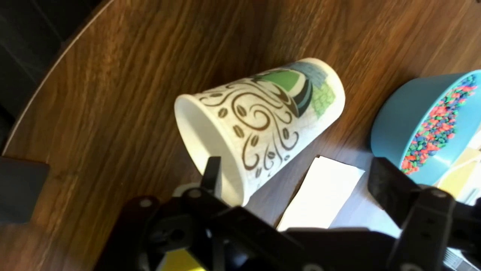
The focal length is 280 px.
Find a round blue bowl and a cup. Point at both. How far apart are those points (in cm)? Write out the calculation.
Round blue bowl: pixel (408, 106), depth: about 31.6 cm
Cup: pixel (249, 122), depth: about 15.9 cm
Difference across the image: about 18.8 cm
Depth difference = 31.6 - 15.9 = 15.7 cm
Straight-line distance = sqrt(difference across the image^2 + depth difference^2) = sqrt(18.8^2 + 15.7^2) = 24.5 cm
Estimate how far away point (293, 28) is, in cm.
23.6
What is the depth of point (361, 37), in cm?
28.2
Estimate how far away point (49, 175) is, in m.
0.19
